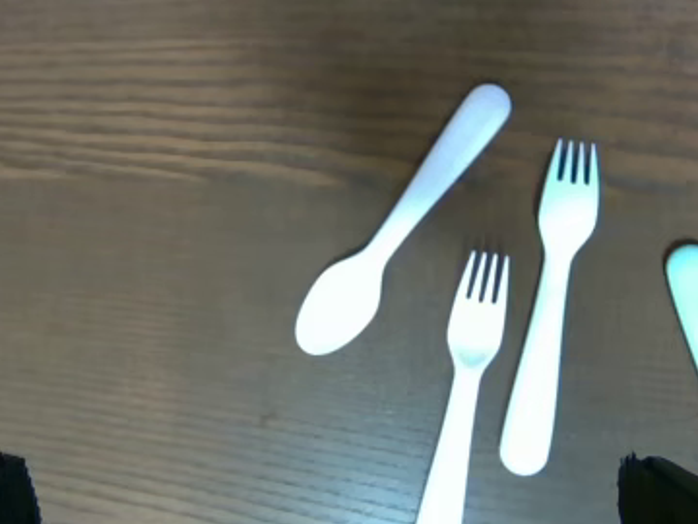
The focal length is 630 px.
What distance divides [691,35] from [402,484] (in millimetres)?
257

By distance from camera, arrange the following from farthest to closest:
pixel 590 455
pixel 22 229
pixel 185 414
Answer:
pixel 22 229 → pixel 185 414 → pixel 590 455

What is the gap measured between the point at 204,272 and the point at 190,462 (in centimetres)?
9.9

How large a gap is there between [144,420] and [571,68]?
0.282 metres

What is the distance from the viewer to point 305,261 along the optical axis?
32.4 cm

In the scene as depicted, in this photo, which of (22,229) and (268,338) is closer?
(268,338)

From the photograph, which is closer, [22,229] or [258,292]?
[258,292]

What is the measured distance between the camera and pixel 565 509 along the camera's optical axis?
0.296 meters

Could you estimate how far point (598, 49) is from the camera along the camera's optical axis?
0.315 meters

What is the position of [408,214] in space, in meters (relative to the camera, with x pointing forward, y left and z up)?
(0.317, -0.029, 0.024)

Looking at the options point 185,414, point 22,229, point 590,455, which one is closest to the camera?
point 590,455

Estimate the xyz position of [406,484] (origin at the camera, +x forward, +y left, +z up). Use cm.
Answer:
(30.6, -2.7, -10.8)

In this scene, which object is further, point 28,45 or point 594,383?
point 28,45

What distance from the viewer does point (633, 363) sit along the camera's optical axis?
298 mm

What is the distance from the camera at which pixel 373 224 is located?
321mm

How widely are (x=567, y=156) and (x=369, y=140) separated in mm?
97

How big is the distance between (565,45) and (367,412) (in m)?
0.206

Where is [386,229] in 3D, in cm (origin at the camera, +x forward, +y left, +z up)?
(31.8, -1.8, 1.6)

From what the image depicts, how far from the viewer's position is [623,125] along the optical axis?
12.20 inches

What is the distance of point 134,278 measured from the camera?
33.6 cm

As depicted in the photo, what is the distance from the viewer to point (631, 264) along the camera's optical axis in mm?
303

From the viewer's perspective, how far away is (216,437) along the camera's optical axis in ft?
1.054

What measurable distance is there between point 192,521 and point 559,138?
0.266m
